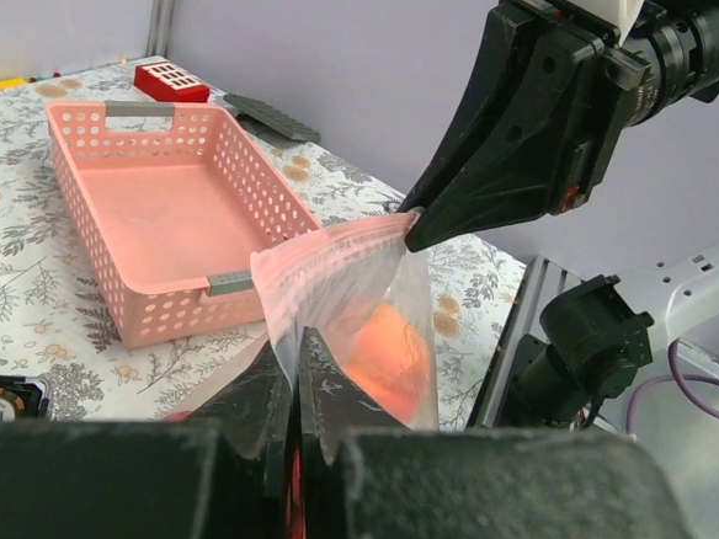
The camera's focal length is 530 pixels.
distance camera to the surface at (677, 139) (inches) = 27.5
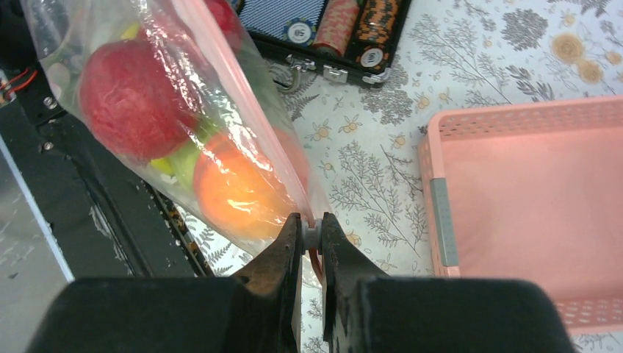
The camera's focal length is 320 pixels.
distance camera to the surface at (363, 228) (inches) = 14.5
